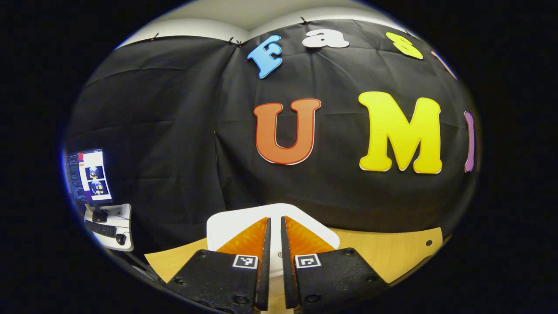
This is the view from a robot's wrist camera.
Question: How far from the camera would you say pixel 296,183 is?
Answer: About 53.1 cm from the camera.

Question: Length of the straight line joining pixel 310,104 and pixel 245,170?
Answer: Best guess: 43.9 cm.

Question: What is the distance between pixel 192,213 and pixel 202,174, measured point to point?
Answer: The distance is about 28.2 cm.

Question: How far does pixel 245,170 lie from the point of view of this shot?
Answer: The depth is 65.6 cm.

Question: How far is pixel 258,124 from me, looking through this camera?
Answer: Depth: 60.5 cm.

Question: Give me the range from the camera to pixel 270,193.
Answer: It's roughly 61.1 cm from the lens.

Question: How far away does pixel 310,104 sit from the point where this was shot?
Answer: 47.5 cm or so.

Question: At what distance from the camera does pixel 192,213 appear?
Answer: It's about 66.9 cm away.

